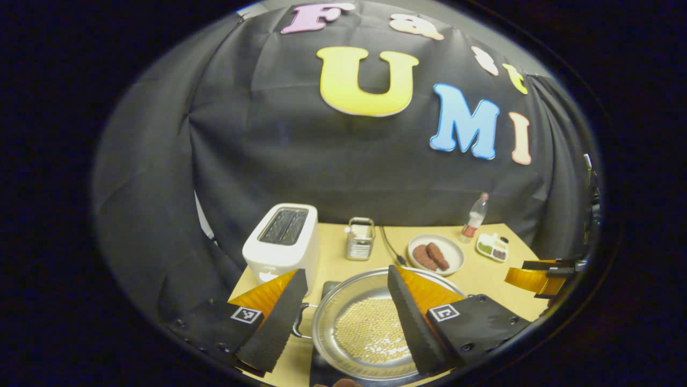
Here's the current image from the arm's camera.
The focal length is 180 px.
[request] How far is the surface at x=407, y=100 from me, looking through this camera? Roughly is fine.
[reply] 44 cm
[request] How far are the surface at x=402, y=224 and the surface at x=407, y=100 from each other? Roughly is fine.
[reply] 53 cm
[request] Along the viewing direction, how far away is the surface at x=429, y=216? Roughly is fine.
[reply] 65 cm
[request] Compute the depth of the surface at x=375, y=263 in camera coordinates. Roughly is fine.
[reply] 46 cm
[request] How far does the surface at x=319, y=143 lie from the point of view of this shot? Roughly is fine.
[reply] 53 cm
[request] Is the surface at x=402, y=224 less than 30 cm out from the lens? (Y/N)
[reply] N
